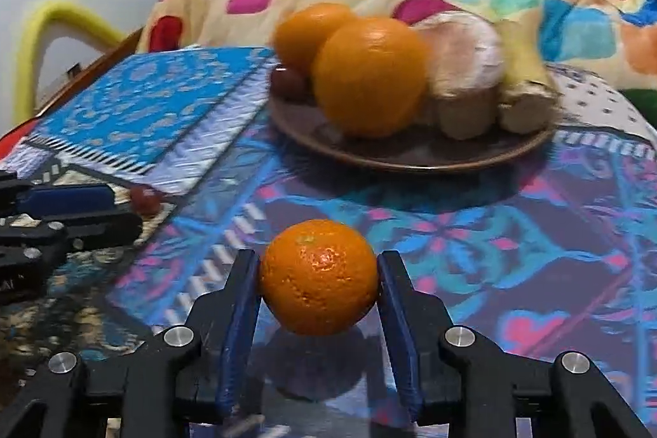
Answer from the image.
**Dragging the patterned cloth at (x=556, y=250) to the right in the image: away from the centre or toward the centre?**
Away from the centre.

**If the photo were rotated 90 degrees clockwise, which would be further left: the small orange at (x=317, y=269) or the mandarin at (x=370, y=74)?**
The small orange.

**If depth is the z coordinate along the optical axis, pointing away from the lens, is the depth of the mandarin at (x=370, y=74) higher than that of the small orange at (x=317, y=269)?**
Yes.

